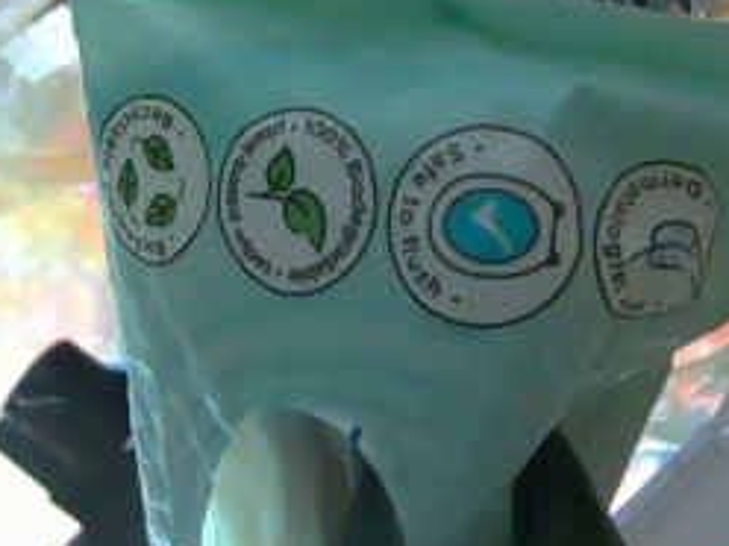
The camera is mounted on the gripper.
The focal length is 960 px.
<question>what is distance of pixel (42, 206) to the camera</question>
<answer>108.4 centimeters</answer>
<question>Estimate the camera's range to pixel (512, 201).</question>
<answer>8.5 centimeters</answer>
<question>Depth reading at pixel (645, 515)?</question>
<answer>52.5 centimeters</answer>
